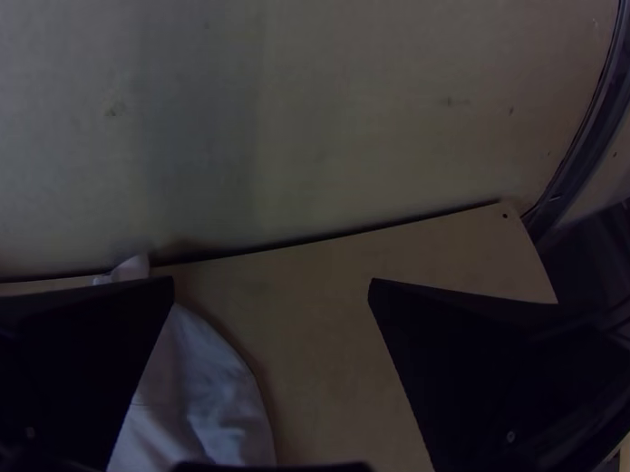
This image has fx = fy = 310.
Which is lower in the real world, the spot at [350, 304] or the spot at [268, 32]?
The spot at [350, 304]

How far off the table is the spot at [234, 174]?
9.7cm

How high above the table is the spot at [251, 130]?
13.7cm

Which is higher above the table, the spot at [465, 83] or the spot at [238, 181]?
The spot at [465, 83]

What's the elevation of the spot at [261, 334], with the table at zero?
0.0cm

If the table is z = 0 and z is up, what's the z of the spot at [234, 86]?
17.7cm

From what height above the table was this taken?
28.1cm

